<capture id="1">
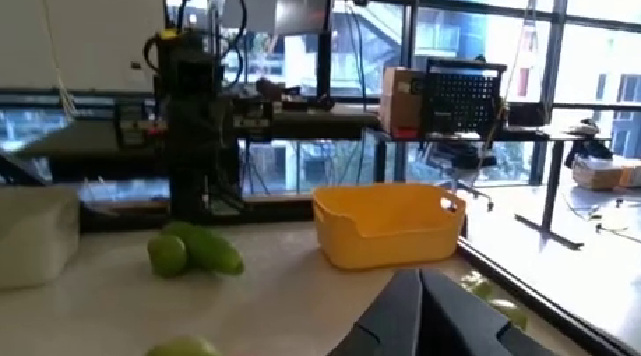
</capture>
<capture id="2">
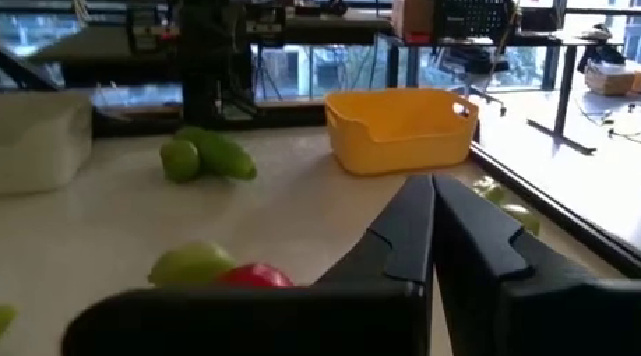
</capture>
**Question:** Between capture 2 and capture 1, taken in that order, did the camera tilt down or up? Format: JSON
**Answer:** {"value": "up"}

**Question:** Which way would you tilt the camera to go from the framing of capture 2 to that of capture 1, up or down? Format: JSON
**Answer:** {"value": "up"}

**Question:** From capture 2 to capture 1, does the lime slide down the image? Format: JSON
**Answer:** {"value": "yes"}

